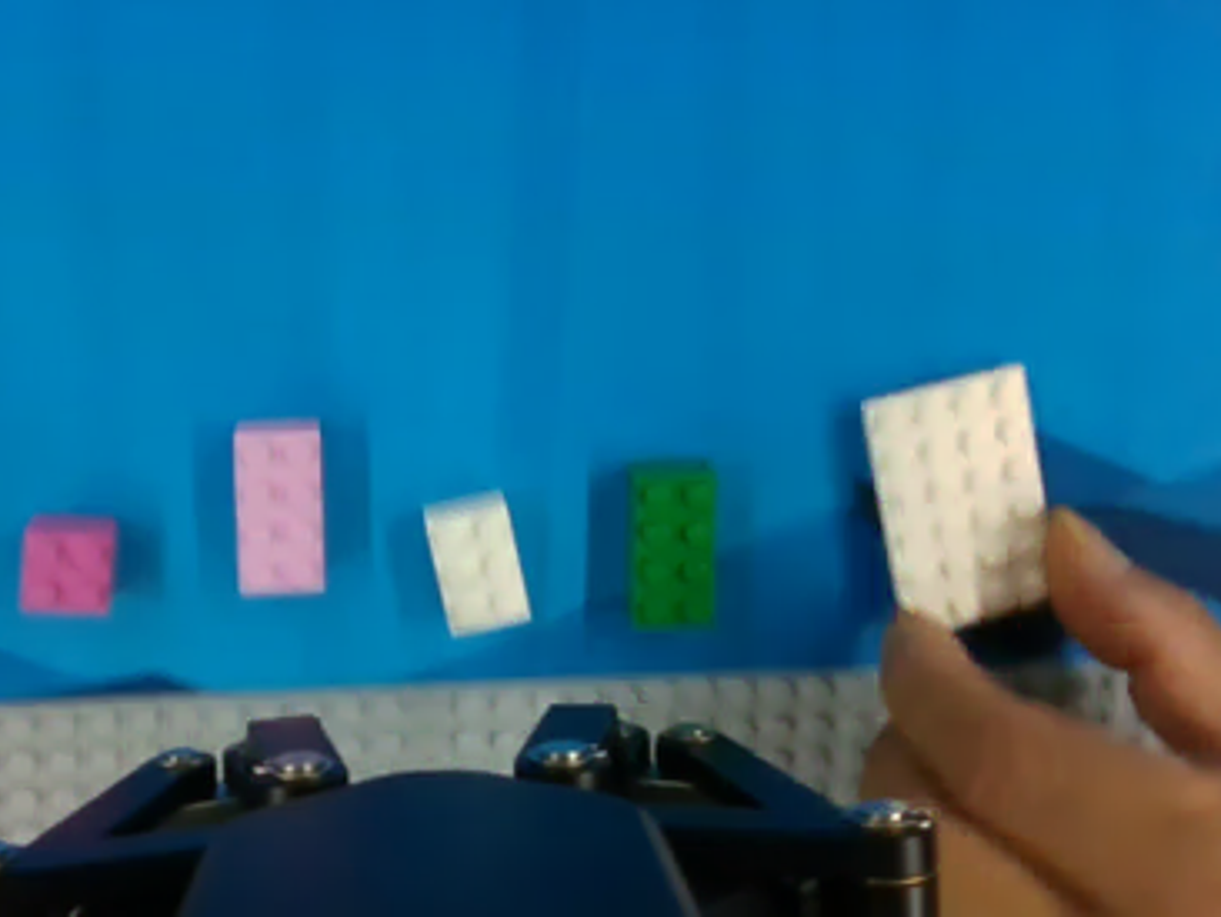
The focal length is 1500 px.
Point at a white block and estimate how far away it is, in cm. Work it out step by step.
Location: (949, 431)
Edge pixels: (942, 386), (983, 619)
Apparent size = sqrt((983 - 942)^2 + (619 - 386)^2) = 237 px
True size ≈ 4.8 cm
Depth = focal length * true size / apparent size = 1500 * 4.8 / 237 = 30.4 cm
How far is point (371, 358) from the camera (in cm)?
29.2
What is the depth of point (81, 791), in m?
0.30
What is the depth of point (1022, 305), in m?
0.30
